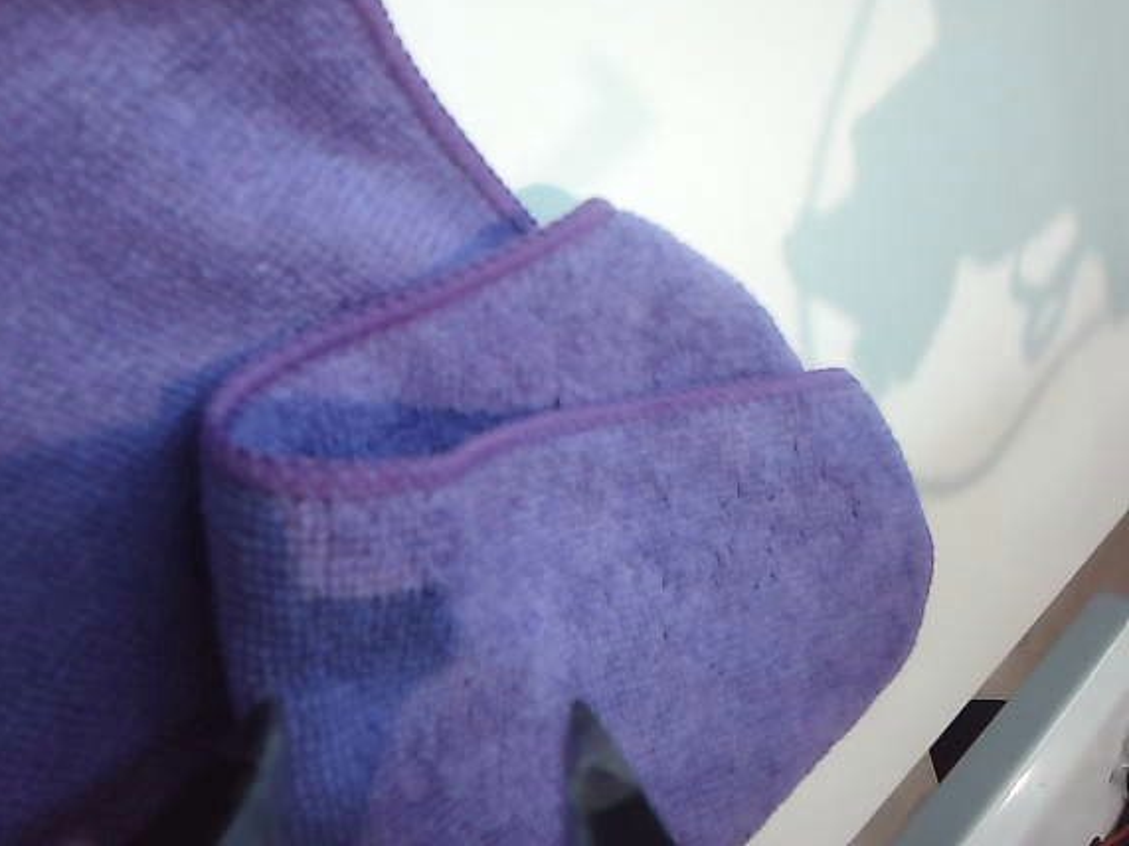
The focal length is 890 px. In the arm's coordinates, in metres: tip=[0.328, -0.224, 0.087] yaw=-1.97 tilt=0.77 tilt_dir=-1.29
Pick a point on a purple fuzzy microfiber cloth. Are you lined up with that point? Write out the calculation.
Purple fuzzy microfiber cloth: at (256, 420)
Going straight down, the gripper lands at: (331, 667)
Offset right in the picture ≈ -0.006 m
Offset up in the picture ≈ 0.030 m
Picture right, in the arm's axes = (cos(yaw), sin(yaw)) = (cos(-1.97), sin(-1.97)) = (-0.389, -0.921)
Picture up, in the arm's axes = (-sin(yaw), cos(yaw)) = (0.921, -0.389)
Move = offset right × picture right + offset up × picture up = -0.006 × (-0.389, -0.921) + 0.030 × (0.921, -0.389) = (0.030, -0.006) m
Target = tip + move = (0.328, -0.224) + (0.030, -0.006) = (0.358, -0.230) m
Distance to move = √(0.030² + (-0.006)²) = 0.031 m
Lined up (within 0.02 m)? 0.031 ≥ 0.02, so no
